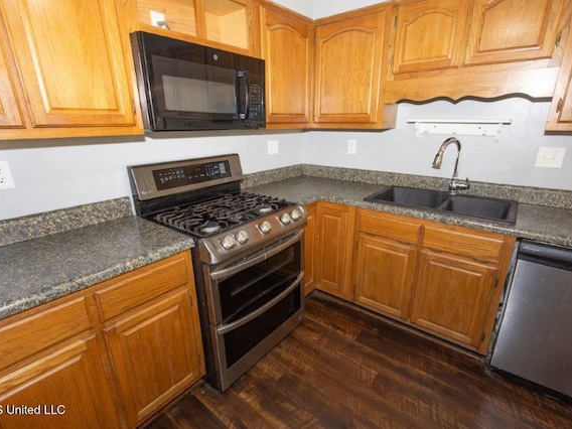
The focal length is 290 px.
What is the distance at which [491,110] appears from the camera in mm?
1765

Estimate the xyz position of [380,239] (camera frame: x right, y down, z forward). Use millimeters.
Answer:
(617, 161, 1868)

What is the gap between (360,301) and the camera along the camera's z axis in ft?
6.91

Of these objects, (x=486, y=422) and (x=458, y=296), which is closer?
(x=486, y=422)

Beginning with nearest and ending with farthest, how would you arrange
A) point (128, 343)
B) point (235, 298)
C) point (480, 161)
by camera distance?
point (128, 343)
point (235, 298)
point (480, 161)

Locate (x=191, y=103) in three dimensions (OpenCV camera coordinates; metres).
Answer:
(-0.46, -0.55, 1.45)

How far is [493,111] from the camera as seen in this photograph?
5.78 ft

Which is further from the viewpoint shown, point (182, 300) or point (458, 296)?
point (458, 296)

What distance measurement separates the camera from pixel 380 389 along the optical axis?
155 cm

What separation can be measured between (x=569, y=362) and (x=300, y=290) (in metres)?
1.41

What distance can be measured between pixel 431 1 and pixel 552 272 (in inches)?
61.2

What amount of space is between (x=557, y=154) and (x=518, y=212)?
0.44m

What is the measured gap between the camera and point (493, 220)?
1.47 metres

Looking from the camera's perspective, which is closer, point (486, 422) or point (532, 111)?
point (486, 422)

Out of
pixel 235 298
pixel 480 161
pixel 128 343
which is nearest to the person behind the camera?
pixel 128 343

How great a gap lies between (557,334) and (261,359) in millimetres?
1536

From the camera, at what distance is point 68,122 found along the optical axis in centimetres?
116

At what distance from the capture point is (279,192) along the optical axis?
2.11 m

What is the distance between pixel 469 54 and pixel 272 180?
1545mm

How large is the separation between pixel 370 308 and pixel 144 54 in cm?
200

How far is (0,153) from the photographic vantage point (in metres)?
1.25

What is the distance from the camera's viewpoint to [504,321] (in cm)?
149

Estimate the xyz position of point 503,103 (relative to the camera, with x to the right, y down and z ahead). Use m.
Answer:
(1.33, -0.68, 1.72)
